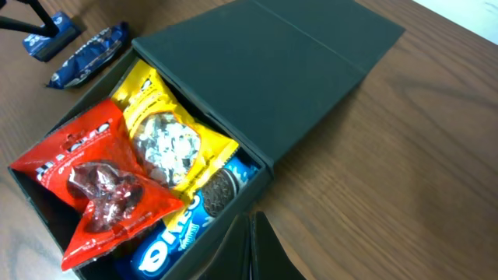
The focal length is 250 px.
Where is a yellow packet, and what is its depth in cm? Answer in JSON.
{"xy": [184, 151], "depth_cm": 25.4}
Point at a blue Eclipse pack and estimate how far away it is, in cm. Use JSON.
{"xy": [85, 62], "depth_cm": 35.3}
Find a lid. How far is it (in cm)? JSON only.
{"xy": [267, 58], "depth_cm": 28.6}
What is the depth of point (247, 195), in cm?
23.0
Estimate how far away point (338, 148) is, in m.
0.285
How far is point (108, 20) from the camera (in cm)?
39.3
